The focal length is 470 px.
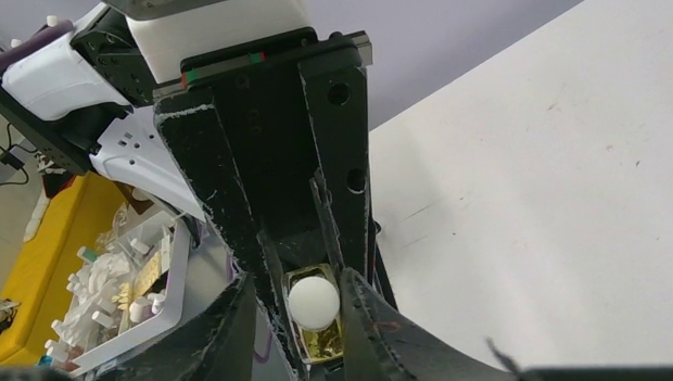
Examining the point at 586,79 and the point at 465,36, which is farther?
the point at 465,36

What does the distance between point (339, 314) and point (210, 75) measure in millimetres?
89

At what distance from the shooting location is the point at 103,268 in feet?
2.62

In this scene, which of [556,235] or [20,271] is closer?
[556,235]

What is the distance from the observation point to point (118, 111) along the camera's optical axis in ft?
1.51

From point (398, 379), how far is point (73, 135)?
0.47m

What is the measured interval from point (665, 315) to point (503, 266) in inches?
5.36

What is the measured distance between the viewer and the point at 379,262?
56.0 centimetres

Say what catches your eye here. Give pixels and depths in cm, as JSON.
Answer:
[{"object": "cap", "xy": [314, 299], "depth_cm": 13.6}]

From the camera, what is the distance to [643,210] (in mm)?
438

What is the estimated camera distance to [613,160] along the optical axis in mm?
487

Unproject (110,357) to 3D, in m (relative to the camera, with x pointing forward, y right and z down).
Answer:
(0.684, -0.351, 0.258)

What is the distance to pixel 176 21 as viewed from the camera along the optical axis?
15.5 cm

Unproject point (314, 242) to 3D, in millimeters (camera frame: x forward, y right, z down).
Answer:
(199, -10, 22)

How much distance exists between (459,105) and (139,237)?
58.9cm

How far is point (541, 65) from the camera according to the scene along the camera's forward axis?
635 millimetres

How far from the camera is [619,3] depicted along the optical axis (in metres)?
0.63

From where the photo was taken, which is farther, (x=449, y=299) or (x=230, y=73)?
(x=449, y=299)
